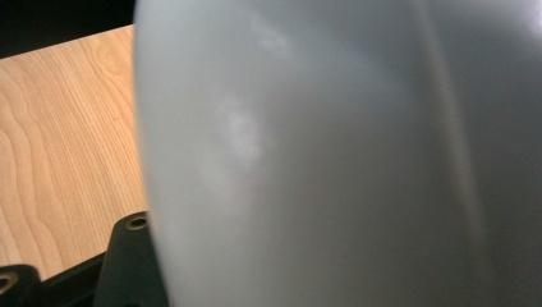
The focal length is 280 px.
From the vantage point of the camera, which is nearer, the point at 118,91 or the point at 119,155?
the point at 119,155

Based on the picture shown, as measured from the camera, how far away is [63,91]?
314 millimetres

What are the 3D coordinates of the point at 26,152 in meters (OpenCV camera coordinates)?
(-0.232, 0.000, 0.262)

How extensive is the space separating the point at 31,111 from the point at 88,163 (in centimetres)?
10.7

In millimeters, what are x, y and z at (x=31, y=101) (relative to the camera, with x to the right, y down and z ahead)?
(-263, -57, 303)

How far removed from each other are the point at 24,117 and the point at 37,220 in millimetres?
133

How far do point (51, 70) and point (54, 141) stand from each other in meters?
0.123

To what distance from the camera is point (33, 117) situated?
289mm

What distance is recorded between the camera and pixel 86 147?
268 millimetres

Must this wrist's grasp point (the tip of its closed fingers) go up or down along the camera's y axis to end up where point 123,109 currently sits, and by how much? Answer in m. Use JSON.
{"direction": "up", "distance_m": 0.054}

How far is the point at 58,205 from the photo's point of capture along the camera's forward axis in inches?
9.07

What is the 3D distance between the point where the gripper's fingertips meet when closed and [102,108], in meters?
0.274

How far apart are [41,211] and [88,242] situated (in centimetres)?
5.4

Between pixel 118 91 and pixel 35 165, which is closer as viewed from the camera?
pixel 35 165

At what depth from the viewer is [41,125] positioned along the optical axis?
28.2cm

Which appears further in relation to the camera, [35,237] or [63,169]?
[63,169]

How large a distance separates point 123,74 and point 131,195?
0.566 ft

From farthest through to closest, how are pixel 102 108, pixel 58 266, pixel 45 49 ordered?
1. pixel 45 49
2. pixel 102 108
3. pixel 58 266

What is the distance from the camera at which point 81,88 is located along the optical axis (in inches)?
12.53

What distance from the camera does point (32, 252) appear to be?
0.679 feet

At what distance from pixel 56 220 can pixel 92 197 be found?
1.17 inches

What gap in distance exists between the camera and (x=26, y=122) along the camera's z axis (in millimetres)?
285

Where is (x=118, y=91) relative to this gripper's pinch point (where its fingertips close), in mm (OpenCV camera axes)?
(-184, -77, 205)

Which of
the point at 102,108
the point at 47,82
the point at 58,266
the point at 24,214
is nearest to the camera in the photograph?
the point at 58,266

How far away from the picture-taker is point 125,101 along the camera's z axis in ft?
1.011

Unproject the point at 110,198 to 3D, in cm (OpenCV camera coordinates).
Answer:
(-13.6, 3.9, 23.6)
